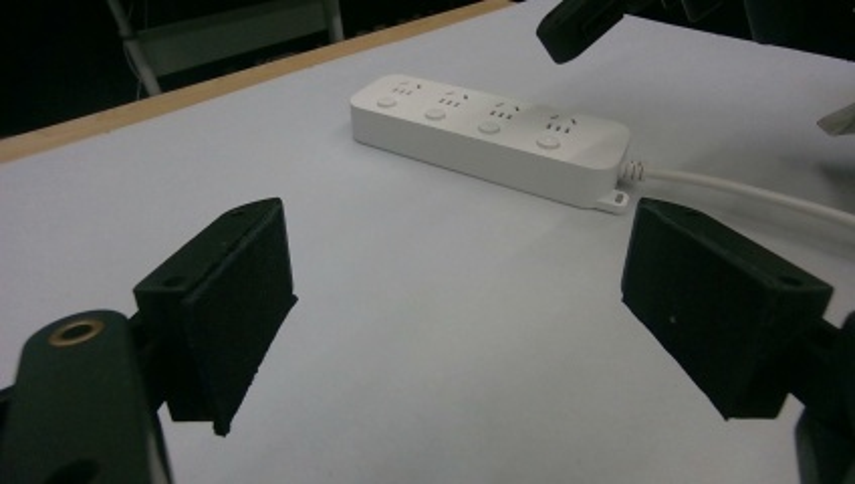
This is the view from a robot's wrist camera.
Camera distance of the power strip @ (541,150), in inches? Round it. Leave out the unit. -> 11
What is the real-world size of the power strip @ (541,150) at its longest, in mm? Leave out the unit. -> 198
